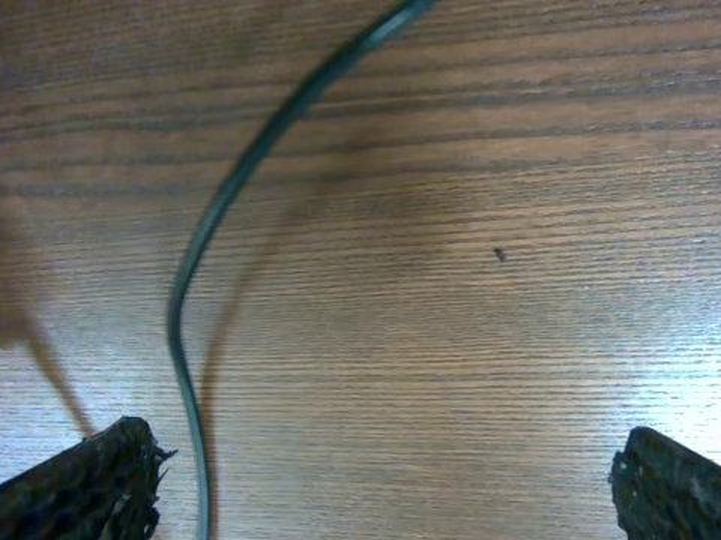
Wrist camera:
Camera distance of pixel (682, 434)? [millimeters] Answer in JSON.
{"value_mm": 150}
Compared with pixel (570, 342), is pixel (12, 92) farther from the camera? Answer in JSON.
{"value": true}
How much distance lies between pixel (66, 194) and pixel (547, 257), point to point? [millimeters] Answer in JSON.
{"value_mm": 168}
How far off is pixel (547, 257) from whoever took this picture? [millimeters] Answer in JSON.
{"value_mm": 148}
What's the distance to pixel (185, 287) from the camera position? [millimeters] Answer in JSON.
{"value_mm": 178}
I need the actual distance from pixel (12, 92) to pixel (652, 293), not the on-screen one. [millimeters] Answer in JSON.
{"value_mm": 224}
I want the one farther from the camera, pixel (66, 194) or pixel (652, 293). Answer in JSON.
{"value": "pixel (66, 194)"}
